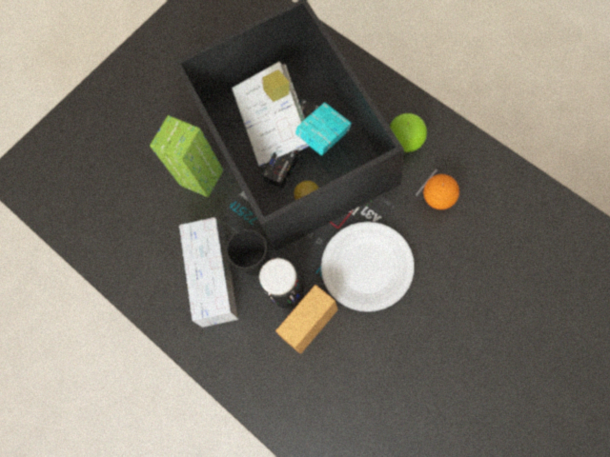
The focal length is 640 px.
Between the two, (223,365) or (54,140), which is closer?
(223,365)

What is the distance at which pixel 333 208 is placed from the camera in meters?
1.265

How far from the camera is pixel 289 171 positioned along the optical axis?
1.347 m

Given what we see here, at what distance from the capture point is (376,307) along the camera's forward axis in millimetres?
1240

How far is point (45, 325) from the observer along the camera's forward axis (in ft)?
7.006

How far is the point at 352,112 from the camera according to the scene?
54.59 inches

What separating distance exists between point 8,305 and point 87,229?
97.9 cm

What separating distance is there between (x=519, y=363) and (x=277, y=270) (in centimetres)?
49.5

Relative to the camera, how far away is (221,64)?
1356 millimetres

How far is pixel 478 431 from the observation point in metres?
1.165

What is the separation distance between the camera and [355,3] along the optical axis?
95.07 inches

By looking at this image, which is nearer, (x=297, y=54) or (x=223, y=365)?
(x=223, y=365)

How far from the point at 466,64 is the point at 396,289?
131.7cm

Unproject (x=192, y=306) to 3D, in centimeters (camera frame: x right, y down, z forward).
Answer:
(-21.5, 14.8, 122.8)

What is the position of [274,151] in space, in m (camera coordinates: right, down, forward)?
(-0.065, -0.161, 1.344)

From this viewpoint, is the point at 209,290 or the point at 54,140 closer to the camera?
the point at 209,290

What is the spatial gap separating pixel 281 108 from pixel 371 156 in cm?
21.6

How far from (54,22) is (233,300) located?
1.771 metres

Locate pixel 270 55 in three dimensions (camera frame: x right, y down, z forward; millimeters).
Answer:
(-76, -382, 1410)

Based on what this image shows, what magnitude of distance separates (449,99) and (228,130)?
109.6cm

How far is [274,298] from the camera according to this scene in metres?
1.197
